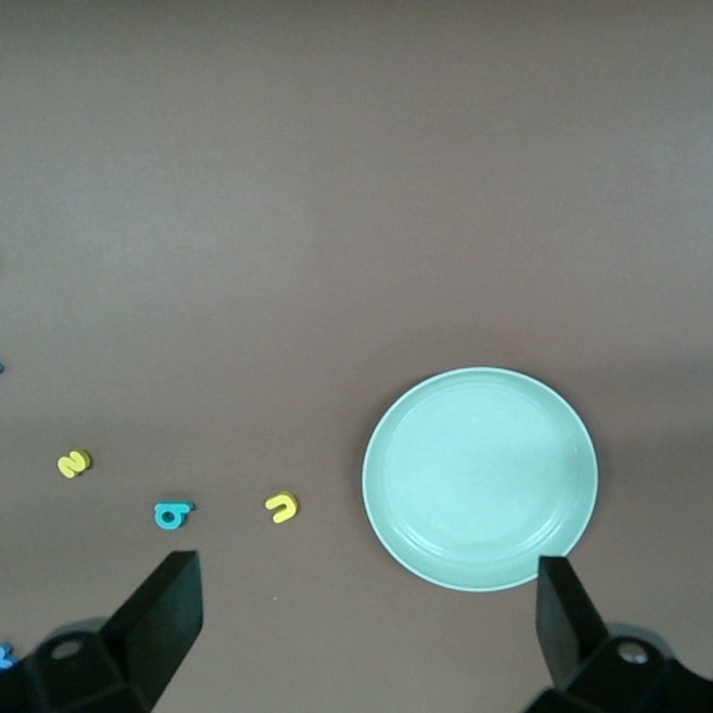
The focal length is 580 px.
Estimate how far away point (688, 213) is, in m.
0.472
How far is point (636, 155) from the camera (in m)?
0.467
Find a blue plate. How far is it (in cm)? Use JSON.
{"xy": [479, 468], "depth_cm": 50.3}
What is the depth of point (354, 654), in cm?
53.8
